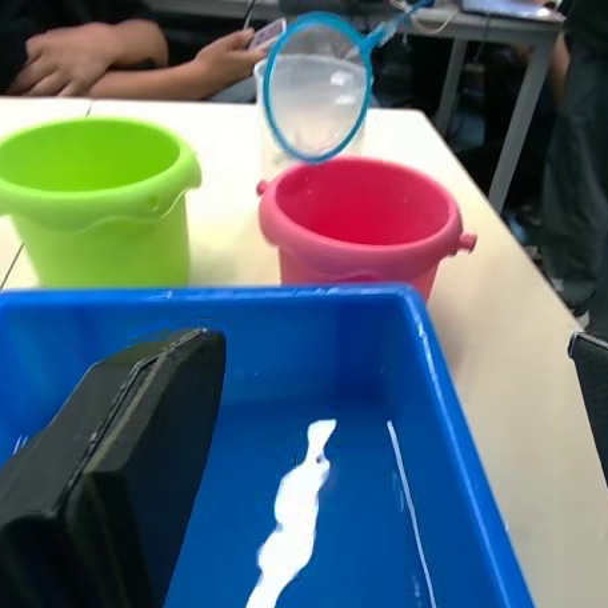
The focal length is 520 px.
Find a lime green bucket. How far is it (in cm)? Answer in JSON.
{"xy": [111, 219], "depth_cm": 26.5}
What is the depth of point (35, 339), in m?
0.22
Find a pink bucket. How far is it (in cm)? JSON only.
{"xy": [384, 227], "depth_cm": 33.5}
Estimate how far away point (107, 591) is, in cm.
5.9
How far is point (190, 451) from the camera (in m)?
0.08
